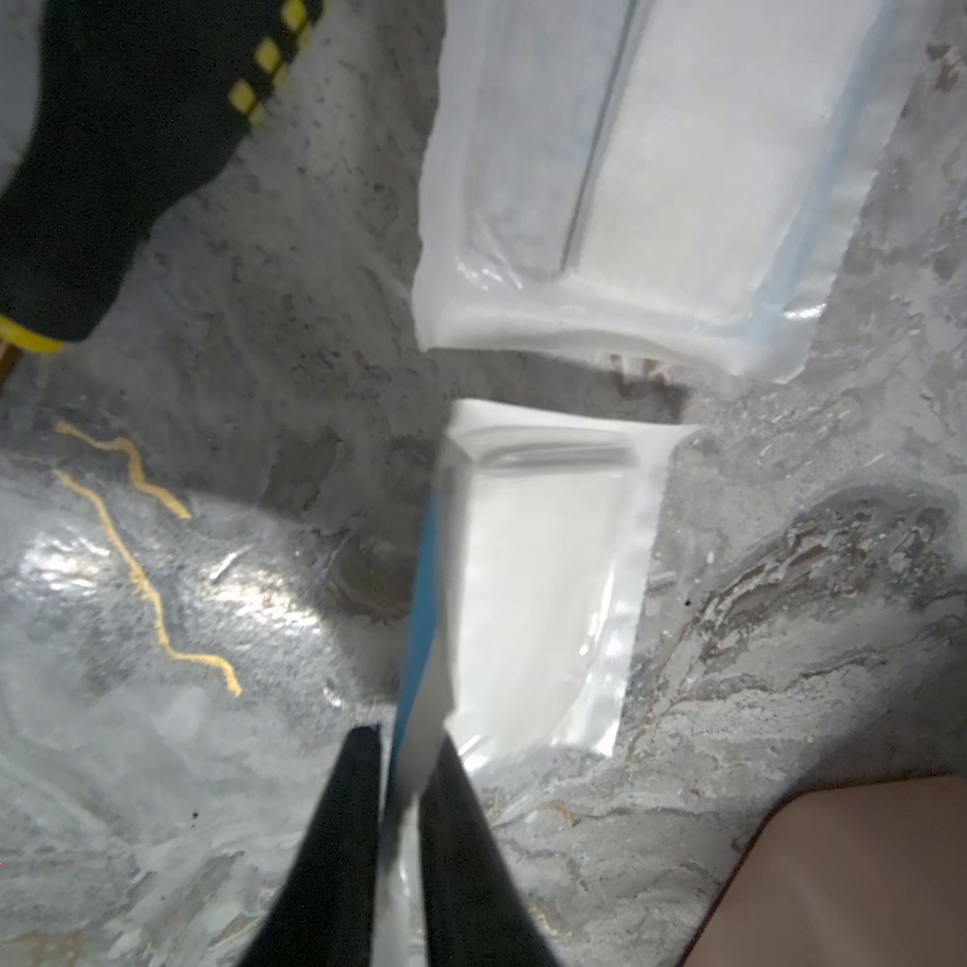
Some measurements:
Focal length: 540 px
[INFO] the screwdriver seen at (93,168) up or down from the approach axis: up
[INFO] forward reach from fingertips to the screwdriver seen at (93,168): 0.6 in
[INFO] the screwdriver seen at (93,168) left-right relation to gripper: left
